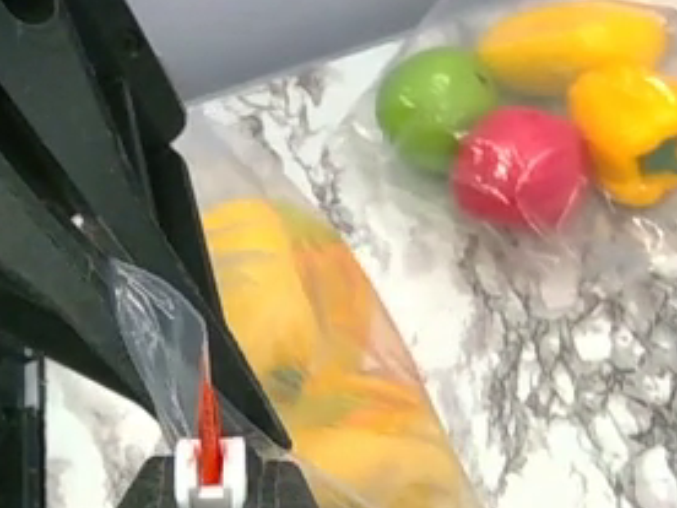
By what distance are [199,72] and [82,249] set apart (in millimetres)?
673

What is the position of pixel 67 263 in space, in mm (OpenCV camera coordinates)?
(-41, 2, 145)

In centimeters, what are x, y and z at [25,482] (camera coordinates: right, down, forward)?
(-20.5, 14.9, 60.8)

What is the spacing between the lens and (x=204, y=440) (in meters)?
0.140

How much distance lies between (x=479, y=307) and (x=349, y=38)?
0.287 m

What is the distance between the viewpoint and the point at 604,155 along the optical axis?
59.1 cm

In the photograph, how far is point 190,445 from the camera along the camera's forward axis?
14.1 cm

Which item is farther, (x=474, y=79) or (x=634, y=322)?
(x=474, y=79)

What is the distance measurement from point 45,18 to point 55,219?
3.0 centimetres

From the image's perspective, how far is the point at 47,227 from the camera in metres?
0.145

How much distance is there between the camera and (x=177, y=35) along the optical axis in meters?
0.767

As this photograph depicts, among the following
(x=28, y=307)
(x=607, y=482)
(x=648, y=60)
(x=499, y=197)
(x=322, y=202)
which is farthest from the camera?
(x=322, y=202)

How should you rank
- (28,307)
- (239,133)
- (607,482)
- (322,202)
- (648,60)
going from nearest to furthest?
1. (28,307)
2. (607,482)
3. (648,60)
4. (322,202)
5. (239,133)

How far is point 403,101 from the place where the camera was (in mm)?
629

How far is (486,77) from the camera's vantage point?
638 millimetres

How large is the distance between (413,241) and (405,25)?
0.740 feet

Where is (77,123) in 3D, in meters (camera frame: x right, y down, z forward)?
(-0.040, -0.020, 0.148)

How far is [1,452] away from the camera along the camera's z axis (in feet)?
2.042

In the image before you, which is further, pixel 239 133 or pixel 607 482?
pixel 239 133

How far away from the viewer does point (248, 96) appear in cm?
76.3

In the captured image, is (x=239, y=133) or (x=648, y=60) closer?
(x=648, y=60)

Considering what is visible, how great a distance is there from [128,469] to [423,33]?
1.177 feet

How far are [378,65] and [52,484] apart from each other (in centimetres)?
38.8
